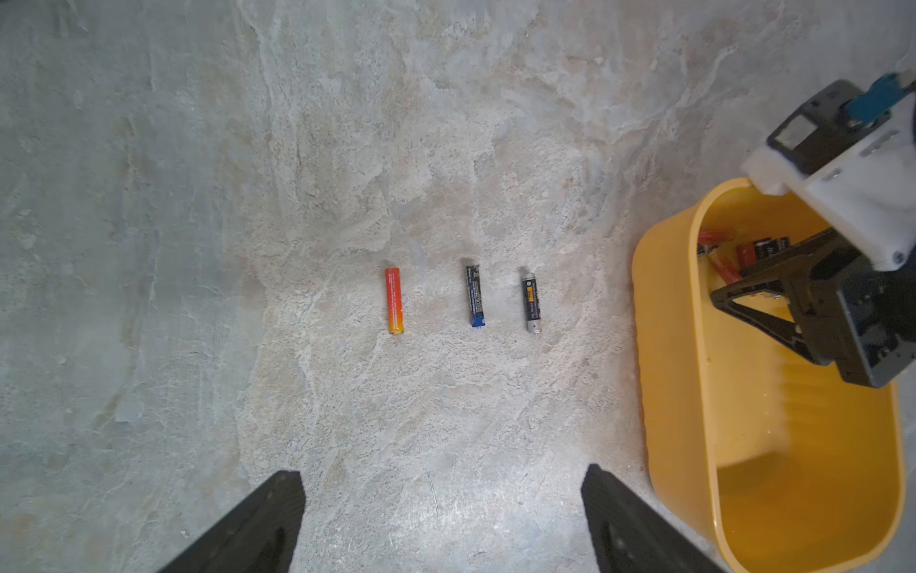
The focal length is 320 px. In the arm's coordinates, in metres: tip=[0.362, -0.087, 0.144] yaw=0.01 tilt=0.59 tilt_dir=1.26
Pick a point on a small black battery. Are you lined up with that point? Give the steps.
Small black battery: pixel (529, 285)
Going straight down, the gripper lands at: (408, 392)
Offset right in the picture ≈ 0.088 m
Offset up in the picture ≈ 0.071 m
Picture right, in the arm's axes = (cos(yaw), sin(yaw)) = (cos(0.01), sin(0.01)) = (1.000, 0.010)
Picture up, in the arm's axes = (-sin(yaw), cos(yaw)) = (-0.010, 1.000)
Move = offset right × picture right + offset up × picture up = 0.088 × (1.000, 0.010) + 0.071 × (-0.010, 1.000) = (0.087, 0.072) m
Target = tip + move = (0.362, -0.087) + (0.087, 0.072) = (0.449, -0.015) m
Length of the move = √(0.087² + 0.072²) = 0.113 m
Lined up (within 0.02 m)? 0.113 ≥ 0.02, so no
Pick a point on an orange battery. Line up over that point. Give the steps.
Orange battery: pixel (392, 273)
Going straight down, the gripper lands at: (408, 392)
Offset right in the picture ≈ -0.012 m
Offset up in the picture ≈ 0.077 m
Picture right, in the arm's axes = (cos(yaw), sin(yaw)) = (cos(0.01), sin(0.01)) = (1.000, 0.010)
Picture up, in the arm's axes = (-sin(yaw), cos(yaw)) = (-0.010, 1.000)
Move = offset right × picture right + offset up × picture up = -0.012 × (1.000, 0.010) + 0.077 × (-0.010, 1.000) = (-0.013, 0.077) m
Target = tip + move = (0.362, -0.087) + (-0.013, 0.077) = (0.349, -0.010) m
Length of the move = √((-0.013)² + 0.077²) = 0.078 m
Lined up before the move (within 0.02 m)? 0.078 ≥ 0.02, so no
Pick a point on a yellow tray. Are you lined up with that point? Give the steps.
Yellow tray: pixel (774, 444)
Going straight down, the gripper lands at: (408, 392)
Offset right in the picture ≈ 0.317 m
Offset up in the picture ≈ -0.053 m
Picture right, in the arm's axes = (cos(yaw), sin(yaw)) = (cos(0.01), sin(0.01)) = (1.000, 0.010)
Picture up, in the arm's axes = (-sin(yaw), cos(yaw)) = (-0.010, 1.000)
Move = offset right × picture right + offset up × picture up = 0.317 × (1.000, 0.010) + (-0.053) × (-0.010, 1.000) = (0.318, -0.050) m
Target = tip + move = (0.362, -0.087) + (0.318, -0.050) = (0.680, -0.137) m
Length of the move = √(0.318² + (-0.050)²) = 0.322 m
Lined up (within 0.02 m)? 0.322 ≥ 0.02, so no
